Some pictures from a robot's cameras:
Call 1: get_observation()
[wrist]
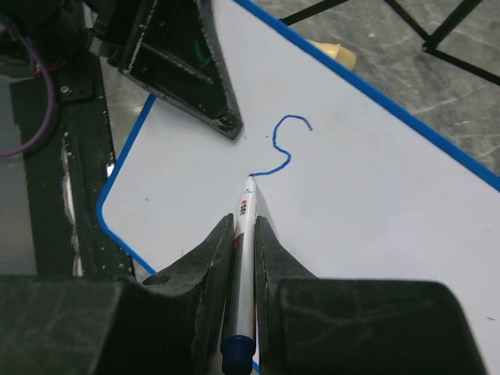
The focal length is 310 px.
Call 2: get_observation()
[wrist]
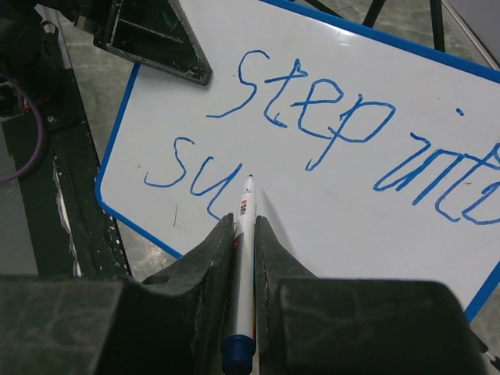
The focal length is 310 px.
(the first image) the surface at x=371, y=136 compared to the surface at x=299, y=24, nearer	the surface at x=371, y=136
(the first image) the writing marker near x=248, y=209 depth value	158 mm
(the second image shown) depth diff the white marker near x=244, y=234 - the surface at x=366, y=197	-75 mm
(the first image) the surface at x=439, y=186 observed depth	166 mm
